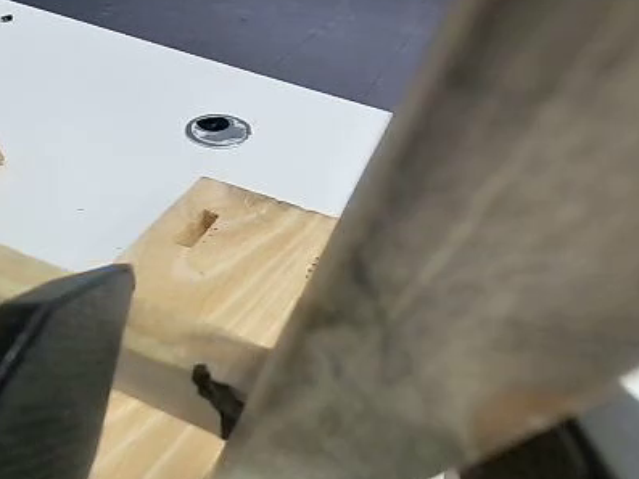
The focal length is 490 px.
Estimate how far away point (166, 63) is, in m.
0.466
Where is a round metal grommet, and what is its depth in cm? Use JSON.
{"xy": [216, 132], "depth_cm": 38.4}
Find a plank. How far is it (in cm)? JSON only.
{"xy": [580, 190], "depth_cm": 4.5}
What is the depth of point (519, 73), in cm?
4.2
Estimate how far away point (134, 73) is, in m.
0.447
